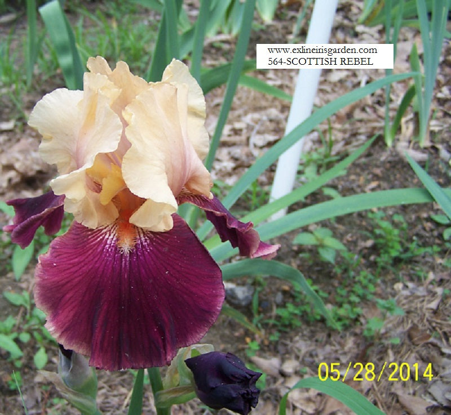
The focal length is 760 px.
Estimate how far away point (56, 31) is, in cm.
55.1
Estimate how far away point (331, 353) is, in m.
0.58
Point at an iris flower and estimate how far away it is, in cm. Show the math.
Location: (128, 218)
Opposite edges: (122, 63), (133, 367)
Span in pixels = √((133 - 122)² + (367 - 63)²) = 304 px
True span ≈ 15.0 cm
Depth = focal length × true span / span in pixels = 760 × 15.0 / 304 = 37.5 cm
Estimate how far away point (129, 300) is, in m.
0.37
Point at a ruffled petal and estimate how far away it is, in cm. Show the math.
Location: (128, 294)
Opposite edges: (35, 292), (222, 294)
Span in pixels = √((222 - 35)² + (294 - 292)²) = 187 px
True span ≈ 9.1 cm
Depth = focal length × true span / span in pixels = 760 × 9.1 / 187 = 37.0 cm
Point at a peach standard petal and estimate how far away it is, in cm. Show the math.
Location: (160, 154)
Opposite edges: (159, 82), (160, 230)
Span in pixels = √((160 - 159)² + (230 - 82)²) = 148 px
True span ≈ 7.2 cm
Depth = focal length × true span / span in pixels = 760 × 7.2 / 148 = 37.0 cm
